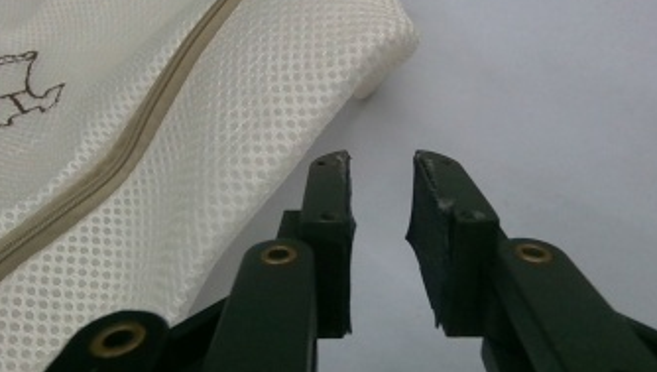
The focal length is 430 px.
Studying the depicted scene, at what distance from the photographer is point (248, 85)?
0.14m

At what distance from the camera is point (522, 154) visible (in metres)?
0.18

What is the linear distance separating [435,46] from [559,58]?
6.0 centimetres

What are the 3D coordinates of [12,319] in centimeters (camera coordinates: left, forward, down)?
(8.8, 12.7, 3.8)

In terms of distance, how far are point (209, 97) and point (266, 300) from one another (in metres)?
0.11

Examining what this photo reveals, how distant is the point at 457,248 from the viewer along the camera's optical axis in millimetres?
74

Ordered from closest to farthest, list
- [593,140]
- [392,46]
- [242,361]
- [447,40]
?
[242,361]
[392,46]
[593,140]
[447,40]

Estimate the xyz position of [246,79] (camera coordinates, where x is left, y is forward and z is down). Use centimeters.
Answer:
(2.7, 14.5, -3.6)

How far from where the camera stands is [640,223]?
15.2 centimetres

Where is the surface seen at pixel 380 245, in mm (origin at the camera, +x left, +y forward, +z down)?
(-21, 171, 24)

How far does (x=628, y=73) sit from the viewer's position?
0.602ft

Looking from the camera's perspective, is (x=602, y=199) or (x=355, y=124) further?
(x=355, y=124)

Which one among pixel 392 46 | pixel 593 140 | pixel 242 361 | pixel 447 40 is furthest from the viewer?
pixel 447 40

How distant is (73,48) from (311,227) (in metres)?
0.24

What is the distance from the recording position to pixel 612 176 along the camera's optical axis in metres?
0.16

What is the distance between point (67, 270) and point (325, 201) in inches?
3.96

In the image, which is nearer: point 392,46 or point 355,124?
point 392,46

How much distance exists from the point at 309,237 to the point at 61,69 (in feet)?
0.77

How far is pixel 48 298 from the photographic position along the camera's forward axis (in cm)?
13.2

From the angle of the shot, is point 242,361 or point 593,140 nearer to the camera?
point 242,361

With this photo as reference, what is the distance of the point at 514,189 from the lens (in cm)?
16.9

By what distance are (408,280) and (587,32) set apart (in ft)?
0.50

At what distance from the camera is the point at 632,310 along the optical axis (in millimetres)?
139
